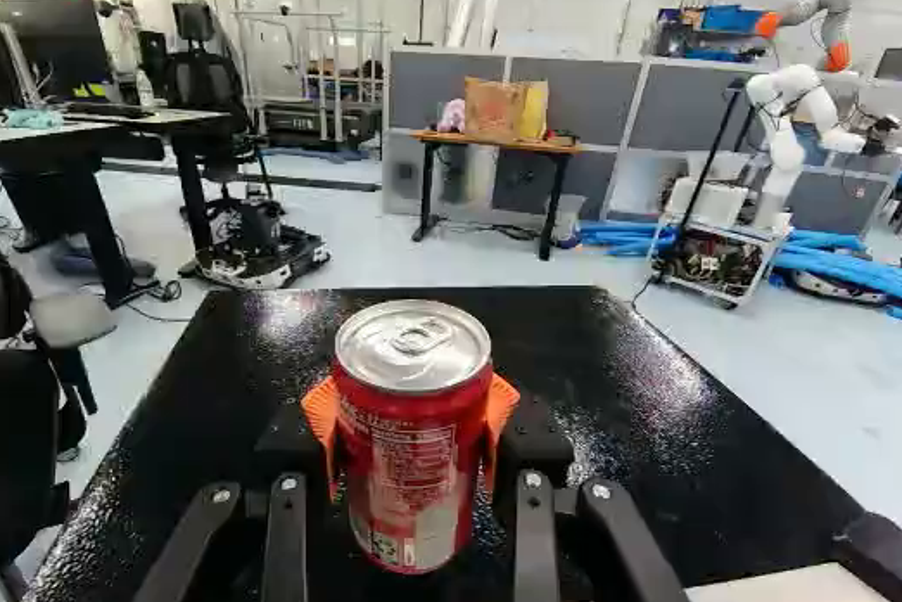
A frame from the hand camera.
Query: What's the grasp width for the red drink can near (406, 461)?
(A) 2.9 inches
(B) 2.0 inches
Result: (B) 2.0 inches
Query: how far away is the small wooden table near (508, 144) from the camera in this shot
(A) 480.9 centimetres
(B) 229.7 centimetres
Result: (B) 229.7 centimetres
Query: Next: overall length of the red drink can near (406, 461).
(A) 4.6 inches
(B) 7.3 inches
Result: (A) 4.6 inches
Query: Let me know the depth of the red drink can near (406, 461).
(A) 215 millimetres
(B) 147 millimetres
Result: (B) 147 millimetres
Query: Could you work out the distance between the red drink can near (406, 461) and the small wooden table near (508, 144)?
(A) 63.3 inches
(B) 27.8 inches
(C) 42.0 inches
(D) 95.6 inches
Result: (D) 95.6 inches
